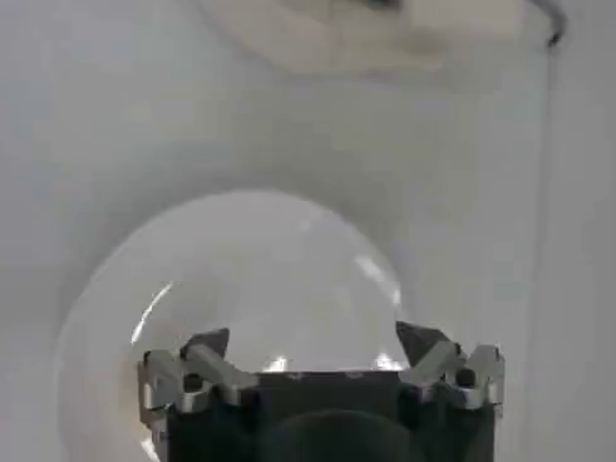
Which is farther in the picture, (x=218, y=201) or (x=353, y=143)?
(x=353, y=143)

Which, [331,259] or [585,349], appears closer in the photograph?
[331,259]

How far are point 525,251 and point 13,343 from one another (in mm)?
502

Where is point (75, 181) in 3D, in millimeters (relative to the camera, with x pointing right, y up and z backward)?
(-181, 38, -317)

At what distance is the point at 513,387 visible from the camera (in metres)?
0.468

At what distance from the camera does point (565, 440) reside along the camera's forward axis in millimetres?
484

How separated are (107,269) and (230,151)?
14.0 cm

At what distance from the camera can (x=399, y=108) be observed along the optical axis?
42.6 centimetres

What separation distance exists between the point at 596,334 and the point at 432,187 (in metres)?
0.284

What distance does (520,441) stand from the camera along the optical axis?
468 millimetres

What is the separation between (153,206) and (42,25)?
0.163 m

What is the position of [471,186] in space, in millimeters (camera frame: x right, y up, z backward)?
(176, 48, -455)

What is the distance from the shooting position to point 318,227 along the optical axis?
1.236 ft

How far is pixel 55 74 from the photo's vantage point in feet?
1.044

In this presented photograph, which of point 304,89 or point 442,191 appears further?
point 442,191

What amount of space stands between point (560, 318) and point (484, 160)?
20.6 centimetres

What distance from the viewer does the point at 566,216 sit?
49.6 cm

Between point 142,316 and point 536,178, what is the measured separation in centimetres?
44.7

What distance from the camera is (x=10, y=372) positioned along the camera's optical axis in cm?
29.4

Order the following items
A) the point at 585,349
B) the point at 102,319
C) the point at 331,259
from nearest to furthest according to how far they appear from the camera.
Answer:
the point at 102,319 → the point at 331,259 → the point at 585,349

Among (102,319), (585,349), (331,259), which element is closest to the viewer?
(102,319)

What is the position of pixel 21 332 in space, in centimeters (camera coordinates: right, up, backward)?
(-21.2, -7.5, -29.8)

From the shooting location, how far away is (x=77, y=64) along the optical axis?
0.325 meters
